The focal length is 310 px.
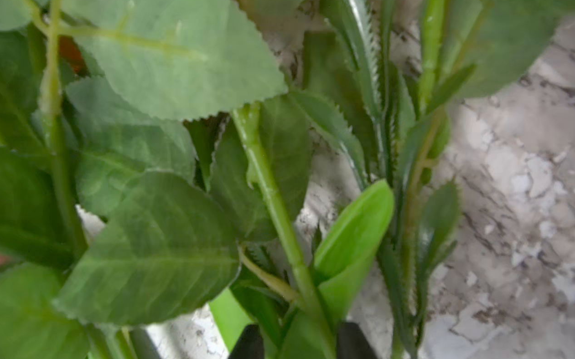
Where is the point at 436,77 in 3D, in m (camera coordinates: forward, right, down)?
(0.093, 0.046, -0.029)

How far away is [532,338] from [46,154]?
6.65 inches

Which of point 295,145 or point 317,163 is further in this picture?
point 317,163

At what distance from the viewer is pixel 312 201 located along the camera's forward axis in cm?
11.8

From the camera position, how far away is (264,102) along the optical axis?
8.4 cm

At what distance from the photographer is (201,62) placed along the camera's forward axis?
0.07 m

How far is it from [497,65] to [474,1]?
0.02m

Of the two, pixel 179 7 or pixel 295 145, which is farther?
pixel 295 145

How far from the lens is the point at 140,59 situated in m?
0.08

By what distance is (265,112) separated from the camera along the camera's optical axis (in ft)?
0.28

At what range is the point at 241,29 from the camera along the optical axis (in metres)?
0.07

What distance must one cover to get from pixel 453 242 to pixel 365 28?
6.7 cm

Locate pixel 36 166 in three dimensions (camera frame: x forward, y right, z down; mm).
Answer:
(90, -73, -4)

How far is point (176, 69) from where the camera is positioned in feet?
0.24

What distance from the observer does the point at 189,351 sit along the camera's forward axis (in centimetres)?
14.1

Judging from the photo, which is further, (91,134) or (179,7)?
(91,134)

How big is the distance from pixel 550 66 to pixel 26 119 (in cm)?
16.6

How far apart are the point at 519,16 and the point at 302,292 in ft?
0.33

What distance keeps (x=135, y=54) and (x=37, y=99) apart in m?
0.05

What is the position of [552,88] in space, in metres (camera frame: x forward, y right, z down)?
(0.095, 0.084, -0.027)

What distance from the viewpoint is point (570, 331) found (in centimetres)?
10.3
